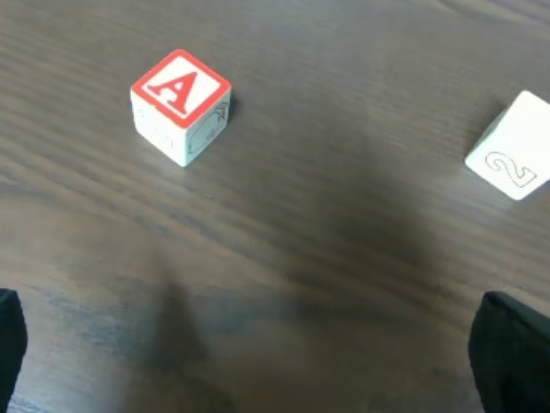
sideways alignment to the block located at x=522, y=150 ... right: 11.6 centimeters
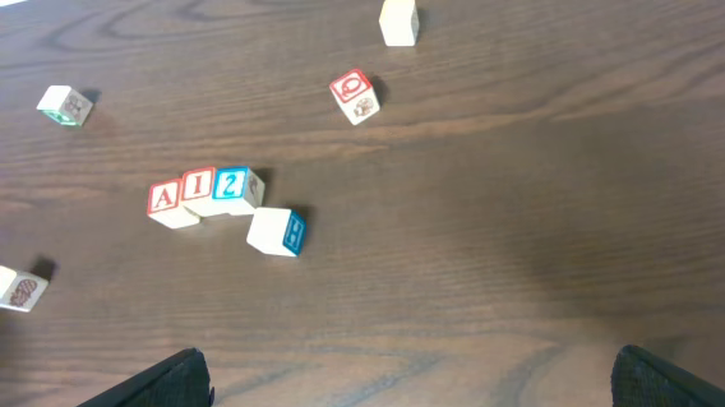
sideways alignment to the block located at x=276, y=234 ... left: 9.9 centimeters
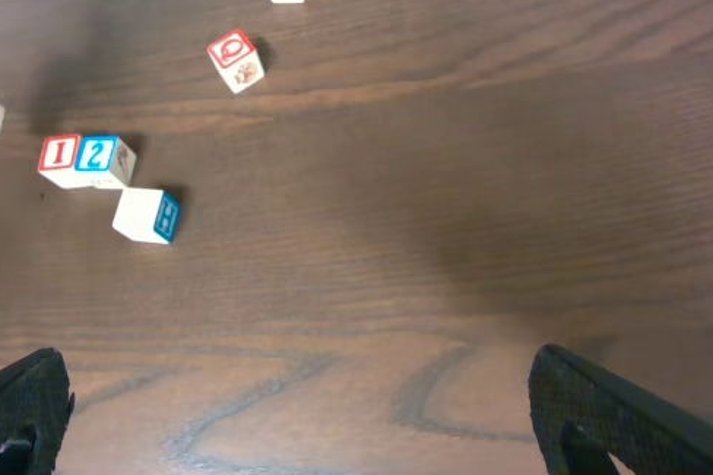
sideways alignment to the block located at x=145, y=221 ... left: 9.9 centimeters
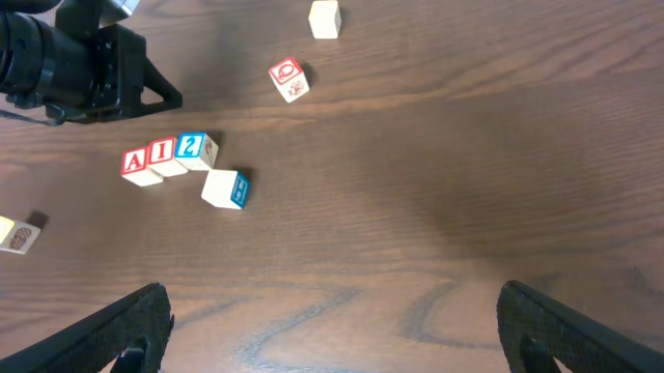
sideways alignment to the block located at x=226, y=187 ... left: 9.8 centimeters
